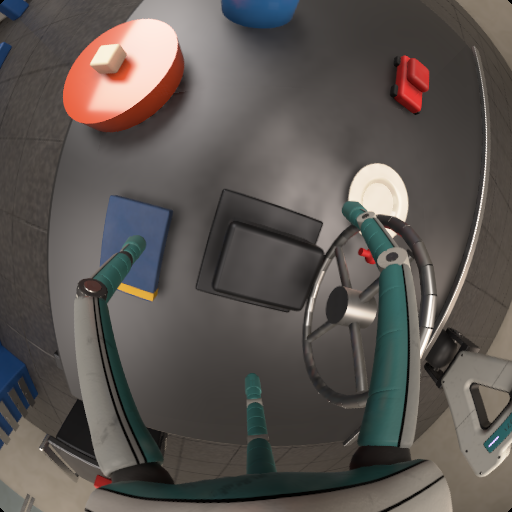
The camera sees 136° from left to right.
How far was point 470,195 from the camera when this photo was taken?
306mm

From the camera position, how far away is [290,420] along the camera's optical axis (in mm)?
399

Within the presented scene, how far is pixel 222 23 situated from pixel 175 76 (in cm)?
14.0

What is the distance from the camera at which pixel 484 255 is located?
55.44 inches

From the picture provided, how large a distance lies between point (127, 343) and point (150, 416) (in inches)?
9.00

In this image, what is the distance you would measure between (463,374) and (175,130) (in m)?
0.717

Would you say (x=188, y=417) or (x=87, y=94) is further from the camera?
(x=188, y=417)

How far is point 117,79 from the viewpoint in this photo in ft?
0.545

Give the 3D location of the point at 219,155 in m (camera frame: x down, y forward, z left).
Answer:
(-0.128, 0.253, 0.047)

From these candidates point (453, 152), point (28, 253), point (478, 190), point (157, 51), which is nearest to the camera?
point (157, 51)

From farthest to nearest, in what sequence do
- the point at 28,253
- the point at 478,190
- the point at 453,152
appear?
the point at 28,253 → the point at 478,190 → the point at 453,152

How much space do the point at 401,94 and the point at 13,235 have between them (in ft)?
7.389

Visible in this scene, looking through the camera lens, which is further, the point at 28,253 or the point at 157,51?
the point at 28,253

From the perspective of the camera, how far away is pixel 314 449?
1.847 metres

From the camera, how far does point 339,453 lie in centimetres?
200.7

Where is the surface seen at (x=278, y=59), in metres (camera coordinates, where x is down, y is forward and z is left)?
(-0.285, 0.221, -0.033)

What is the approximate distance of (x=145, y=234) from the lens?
24.9 cm

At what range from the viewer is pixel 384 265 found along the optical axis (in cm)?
7.8

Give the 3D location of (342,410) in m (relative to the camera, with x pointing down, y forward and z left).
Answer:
(0.385, 0.413, -0.216)

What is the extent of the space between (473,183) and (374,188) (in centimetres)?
33.8

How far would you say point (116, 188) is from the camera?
247mm

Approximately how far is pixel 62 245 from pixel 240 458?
2.834 metres

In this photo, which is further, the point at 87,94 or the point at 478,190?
the point at 478,190
